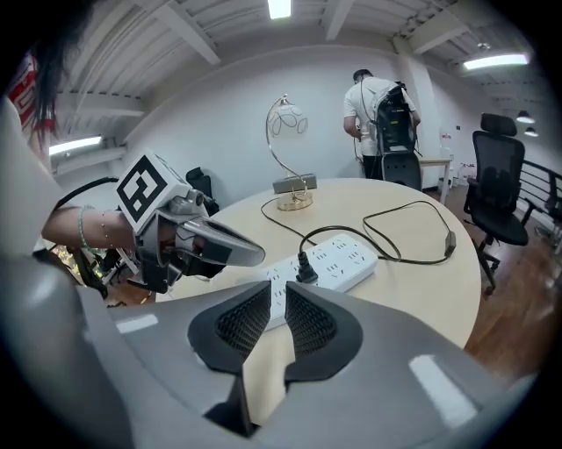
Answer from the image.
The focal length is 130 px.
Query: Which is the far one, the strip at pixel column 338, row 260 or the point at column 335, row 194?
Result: The more distant is the point at column 335, row 194.
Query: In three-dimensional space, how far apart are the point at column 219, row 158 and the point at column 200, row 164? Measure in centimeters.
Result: About 33.3 centimeters, straight-line.
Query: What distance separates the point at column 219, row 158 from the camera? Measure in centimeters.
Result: 168.7 centimeters.
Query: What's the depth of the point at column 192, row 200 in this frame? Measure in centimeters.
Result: 15.0 centimeters, roughly.
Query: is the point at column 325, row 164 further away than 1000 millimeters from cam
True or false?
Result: true
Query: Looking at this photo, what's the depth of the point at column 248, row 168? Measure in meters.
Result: It's about 1.750 meters away.
